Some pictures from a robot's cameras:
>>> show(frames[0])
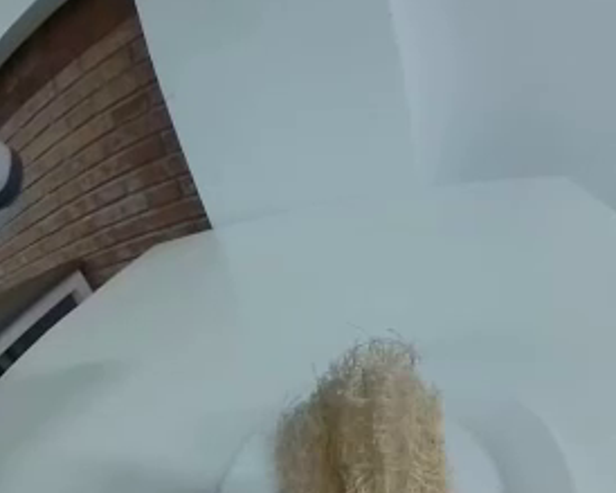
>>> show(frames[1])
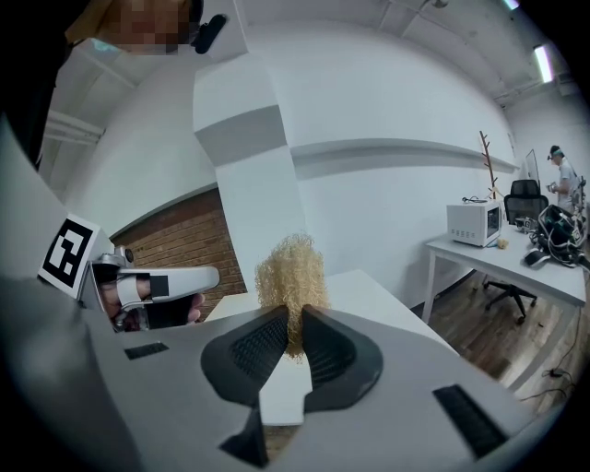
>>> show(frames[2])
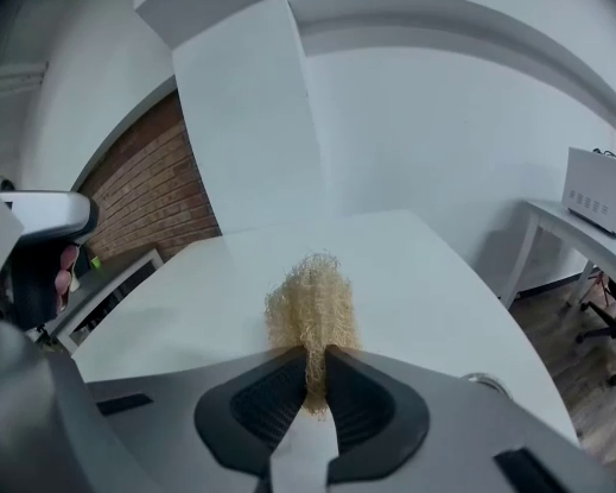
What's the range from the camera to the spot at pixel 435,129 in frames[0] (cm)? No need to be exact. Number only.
64
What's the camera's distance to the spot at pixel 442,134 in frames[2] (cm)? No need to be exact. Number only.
49
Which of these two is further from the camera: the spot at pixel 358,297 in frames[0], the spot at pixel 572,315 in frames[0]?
spot at pixel 358,297 in frames[0]
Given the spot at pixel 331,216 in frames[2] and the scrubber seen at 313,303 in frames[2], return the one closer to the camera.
scrubber seen at 313,303 in frames[2]
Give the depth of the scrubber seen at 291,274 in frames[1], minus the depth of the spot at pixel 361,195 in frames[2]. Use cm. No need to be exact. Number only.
-53
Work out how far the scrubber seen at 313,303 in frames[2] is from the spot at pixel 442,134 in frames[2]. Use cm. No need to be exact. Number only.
74
